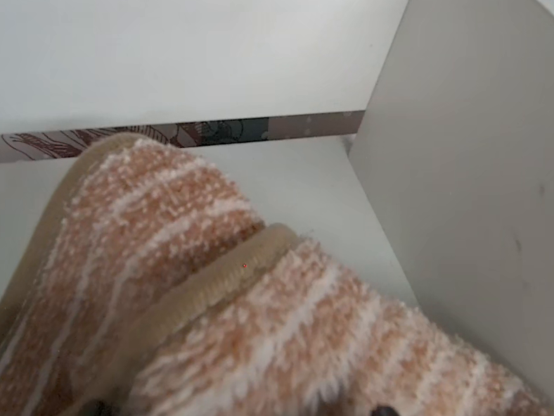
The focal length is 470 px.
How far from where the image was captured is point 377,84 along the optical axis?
19.8 cm

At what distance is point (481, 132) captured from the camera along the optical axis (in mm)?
149

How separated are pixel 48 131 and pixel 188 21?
0.245 ft

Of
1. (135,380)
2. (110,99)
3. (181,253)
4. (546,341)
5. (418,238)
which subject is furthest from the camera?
(418,238)

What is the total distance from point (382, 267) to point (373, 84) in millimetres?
71

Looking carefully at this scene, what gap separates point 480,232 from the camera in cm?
15.7

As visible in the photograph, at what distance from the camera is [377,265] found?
0.655ft

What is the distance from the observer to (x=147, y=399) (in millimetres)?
82

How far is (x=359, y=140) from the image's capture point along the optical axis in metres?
0.217

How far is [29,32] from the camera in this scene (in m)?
0.134

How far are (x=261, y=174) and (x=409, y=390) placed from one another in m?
0.122

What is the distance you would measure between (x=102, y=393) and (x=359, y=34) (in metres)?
0.143

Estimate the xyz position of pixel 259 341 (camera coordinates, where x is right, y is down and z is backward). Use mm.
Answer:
(-4, 23, -93)

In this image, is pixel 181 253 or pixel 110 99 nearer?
pixel 181 253

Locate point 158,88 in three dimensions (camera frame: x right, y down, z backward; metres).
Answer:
(-0.043, -0.041, -0.164)

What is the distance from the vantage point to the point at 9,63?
0.139m

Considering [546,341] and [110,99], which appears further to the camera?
[110,99]
